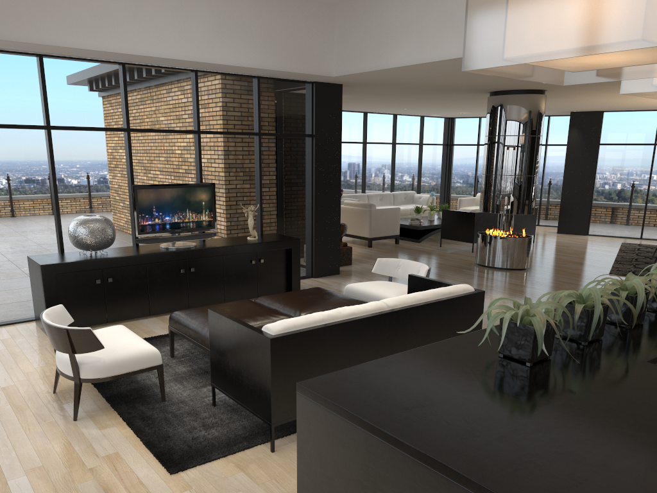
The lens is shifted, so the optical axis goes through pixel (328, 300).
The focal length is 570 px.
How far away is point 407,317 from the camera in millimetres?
4037

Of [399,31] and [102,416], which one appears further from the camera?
[399,31]

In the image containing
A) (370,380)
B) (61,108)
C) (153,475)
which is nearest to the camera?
(370,380)

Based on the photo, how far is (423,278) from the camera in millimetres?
4985

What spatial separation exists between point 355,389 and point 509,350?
66 cm

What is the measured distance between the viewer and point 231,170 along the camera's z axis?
731cm

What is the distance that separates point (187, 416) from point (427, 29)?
461cm

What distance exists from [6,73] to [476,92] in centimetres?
653

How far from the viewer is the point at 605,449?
1.48 metres

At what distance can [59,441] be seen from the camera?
364 cm

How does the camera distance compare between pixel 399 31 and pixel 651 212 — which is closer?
pixel 399 31

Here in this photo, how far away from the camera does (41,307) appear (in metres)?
5.69

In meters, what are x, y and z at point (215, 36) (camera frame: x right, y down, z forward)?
(-1.22, -2.87, 6.15)

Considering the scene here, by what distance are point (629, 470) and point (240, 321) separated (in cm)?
263

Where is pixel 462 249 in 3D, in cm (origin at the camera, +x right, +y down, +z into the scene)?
(261, -100, 1104)

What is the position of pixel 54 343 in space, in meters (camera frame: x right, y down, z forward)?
(-1.90, 0.30, 3.92)

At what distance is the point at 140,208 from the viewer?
6194mm

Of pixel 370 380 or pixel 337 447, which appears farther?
pixel 370 380

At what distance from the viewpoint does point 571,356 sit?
2.16 m

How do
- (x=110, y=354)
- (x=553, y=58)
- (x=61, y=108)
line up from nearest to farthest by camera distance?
1. (x=553, y=58)
2. (x=110, y=354)
3. (x=61, y=108)

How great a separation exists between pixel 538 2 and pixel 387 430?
3.87 feet

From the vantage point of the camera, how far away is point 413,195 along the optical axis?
573 inches

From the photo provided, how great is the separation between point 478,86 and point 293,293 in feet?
15.2
